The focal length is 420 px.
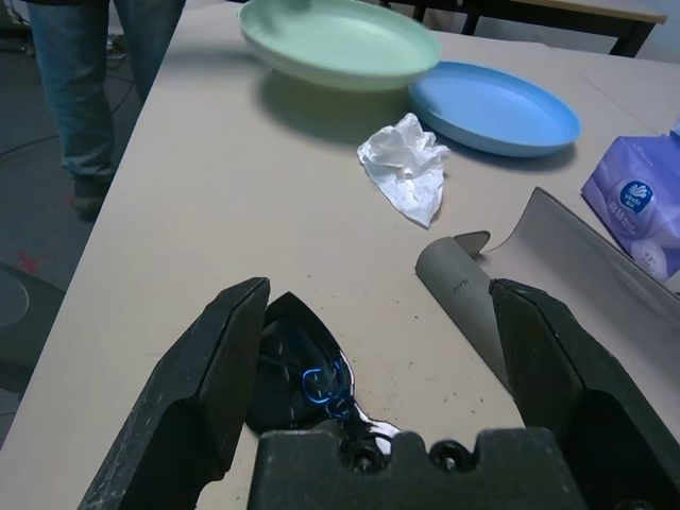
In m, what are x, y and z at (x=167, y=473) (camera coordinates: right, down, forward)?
(-0.029, 0.038, 0.072)

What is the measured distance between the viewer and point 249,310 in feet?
0.342

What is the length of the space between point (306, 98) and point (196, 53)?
0.136 meters

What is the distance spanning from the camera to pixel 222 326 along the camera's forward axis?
92 mm

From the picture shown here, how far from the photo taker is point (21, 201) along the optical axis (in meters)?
1.225

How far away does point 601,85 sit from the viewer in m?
0.613

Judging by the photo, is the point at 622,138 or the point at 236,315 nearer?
the point at 236,315

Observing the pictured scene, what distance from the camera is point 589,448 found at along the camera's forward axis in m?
0.078

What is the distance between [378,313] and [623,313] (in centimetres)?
13.6

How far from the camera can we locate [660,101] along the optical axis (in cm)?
60.6

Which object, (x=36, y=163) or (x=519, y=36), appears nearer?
(x=36, y=163)

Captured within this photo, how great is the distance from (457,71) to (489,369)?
39.3 centimetres

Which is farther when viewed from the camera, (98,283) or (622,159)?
(622,159)

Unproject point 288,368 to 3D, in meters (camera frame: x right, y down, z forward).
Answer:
(-0.021, 0.050, 0.184)

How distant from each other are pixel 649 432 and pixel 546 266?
0.218 meters

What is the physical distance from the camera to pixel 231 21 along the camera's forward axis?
0.526 metres

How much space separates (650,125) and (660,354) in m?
0.438

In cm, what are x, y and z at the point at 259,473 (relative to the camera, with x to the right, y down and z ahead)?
(-1.1, 3.1, 5.8)

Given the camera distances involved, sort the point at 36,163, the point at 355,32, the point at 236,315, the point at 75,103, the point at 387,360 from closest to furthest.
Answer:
1. the point at 236,315
2. the point at 387,360
3. the point at 355,32
4. the point at 75,103
5. the point at 36,163

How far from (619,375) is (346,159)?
28.4 cm

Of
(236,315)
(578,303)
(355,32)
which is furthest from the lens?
(355,32)

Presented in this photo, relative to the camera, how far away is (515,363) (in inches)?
4.03

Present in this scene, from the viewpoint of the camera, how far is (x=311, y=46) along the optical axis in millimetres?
410
